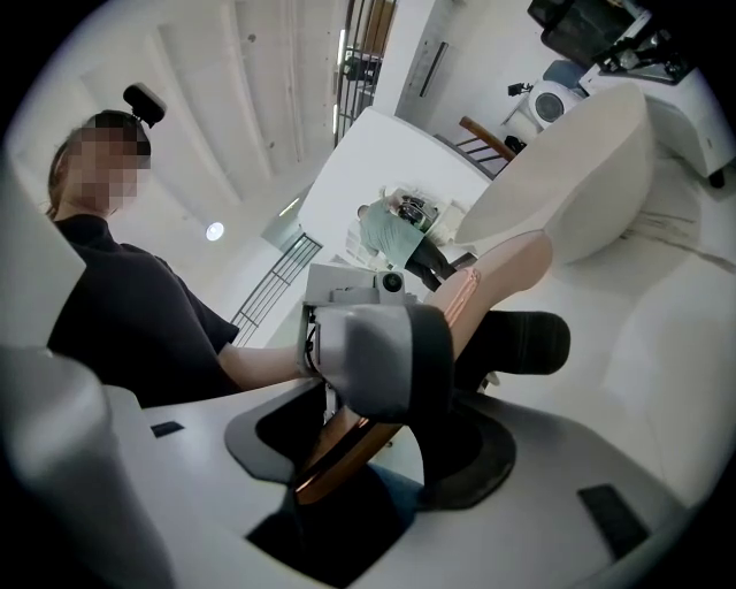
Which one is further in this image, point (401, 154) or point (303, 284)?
point (303, 284)

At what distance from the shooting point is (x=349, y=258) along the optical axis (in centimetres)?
456.9

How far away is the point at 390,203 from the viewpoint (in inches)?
65.57

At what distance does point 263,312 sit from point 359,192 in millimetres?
4000

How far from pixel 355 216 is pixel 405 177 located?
4.339 ft

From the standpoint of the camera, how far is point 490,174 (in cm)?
132.4

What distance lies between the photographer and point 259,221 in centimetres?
495.6

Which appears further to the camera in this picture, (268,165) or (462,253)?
(268,165)

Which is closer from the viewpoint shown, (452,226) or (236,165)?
(452,226)

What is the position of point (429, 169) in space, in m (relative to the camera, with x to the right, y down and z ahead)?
(0.634, -1.318, 1.527)

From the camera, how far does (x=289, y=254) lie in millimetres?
4960

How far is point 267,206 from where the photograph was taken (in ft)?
16.709

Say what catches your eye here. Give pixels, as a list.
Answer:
- handle [489,282]

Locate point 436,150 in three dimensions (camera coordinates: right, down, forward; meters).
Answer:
(0.648, -1.399, 1.316)

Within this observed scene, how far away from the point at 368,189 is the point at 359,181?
175 millimetres

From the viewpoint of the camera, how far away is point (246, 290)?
4.436 m

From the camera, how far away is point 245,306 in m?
4.331

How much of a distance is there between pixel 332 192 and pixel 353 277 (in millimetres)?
3150
